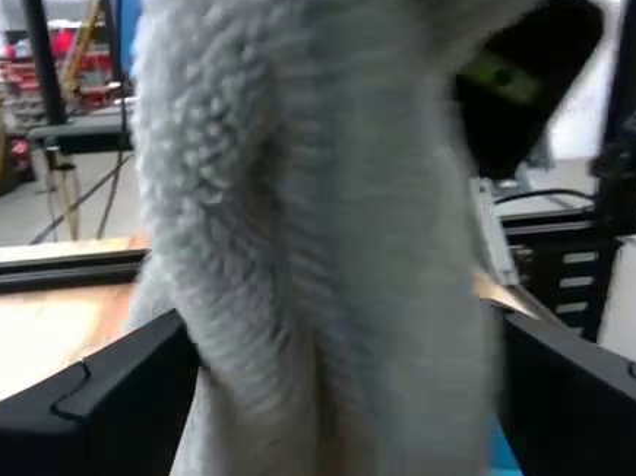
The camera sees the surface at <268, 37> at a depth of 0.069 m.
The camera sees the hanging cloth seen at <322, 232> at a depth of 0.080 m.
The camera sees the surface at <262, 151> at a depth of 0.078 m.
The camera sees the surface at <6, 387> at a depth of 0.441 m.
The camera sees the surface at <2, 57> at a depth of 4.471 m.
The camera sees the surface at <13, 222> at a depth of 3.410 m.
